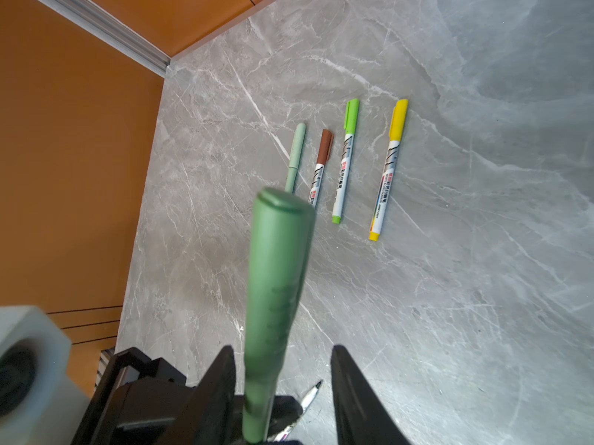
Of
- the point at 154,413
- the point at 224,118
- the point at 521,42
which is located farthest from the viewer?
the point at 224,118

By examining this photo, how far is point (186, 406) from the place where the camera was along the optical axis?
0.217 feet

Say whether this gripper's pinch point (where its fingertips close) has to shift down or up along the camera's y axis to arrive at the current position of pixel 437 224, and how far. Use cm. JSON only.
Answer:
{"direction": "up", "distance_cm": 4.7}

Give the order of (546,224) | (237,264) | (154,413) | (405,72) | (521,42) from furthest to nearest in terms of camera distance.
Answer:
(237,264) → (405,72) → (521,42) → (546,224) → (154,413)

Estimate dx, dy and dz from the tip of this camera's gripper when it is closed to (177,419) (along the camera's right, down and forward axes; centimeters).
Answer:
(-2.5, -0.2, -3.4)

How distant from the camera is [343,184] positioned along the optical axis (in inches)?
11.60

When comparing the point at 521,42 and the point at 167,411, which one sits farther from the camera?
the point at 521,42

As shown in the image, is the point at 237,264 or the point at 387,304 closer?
the point at 387,304

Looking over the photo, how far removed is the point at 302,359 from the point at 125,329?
1.592 ft

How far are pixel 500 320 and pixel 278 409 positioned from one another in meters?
0.196

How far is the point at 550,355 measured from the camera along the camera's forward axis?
194mm

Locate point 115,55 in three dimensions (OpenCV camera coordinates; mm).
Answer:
(-439, -377, 567)

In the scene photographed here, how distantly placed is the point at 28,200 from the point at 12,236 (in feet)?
0.237

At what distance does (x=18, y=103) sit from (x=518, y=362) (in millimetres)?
822

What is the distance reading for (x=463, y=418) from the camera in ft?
0.707

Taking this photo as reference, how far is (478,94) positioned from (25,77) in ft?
2.480

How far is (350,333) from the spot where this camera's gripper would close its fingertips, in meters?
0.199

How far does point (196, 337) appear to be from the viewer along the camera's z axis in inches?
16.27

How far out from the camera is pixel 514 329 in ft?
0.677

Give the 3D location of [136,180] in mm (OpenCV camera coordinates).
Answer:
(-420, -104, 624)

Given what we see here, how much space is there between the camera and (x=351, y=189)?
29.8cm

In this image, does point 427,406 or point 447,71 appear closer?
point 427,406

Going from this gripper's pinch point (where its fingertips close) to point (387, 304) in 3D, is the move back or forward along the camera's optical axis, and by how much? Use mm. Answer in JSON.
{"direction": "forward", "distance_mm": 163}

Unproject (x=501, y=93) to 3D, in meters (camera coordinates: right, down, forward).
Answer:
(0.181, -0.108, 0.231)

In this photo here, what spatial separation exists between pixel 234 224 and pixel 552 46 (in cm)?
39.0

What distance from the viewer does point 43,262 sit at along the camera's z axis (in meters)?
0.504

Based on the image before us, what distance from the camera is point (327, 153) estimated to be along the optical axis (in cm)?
31.7
